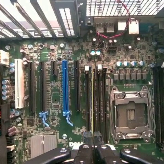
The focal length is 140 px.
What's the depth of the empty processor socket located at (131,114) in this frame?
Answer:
24.0 centimeters
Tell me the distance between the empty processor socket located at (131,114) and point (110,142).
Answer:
6.3 centimeters
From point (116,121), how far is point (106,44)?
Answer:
14.1 centimeters
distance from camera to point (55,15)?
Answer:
17.0 centimeters
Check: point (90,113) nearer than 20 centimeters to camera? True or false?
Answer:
False
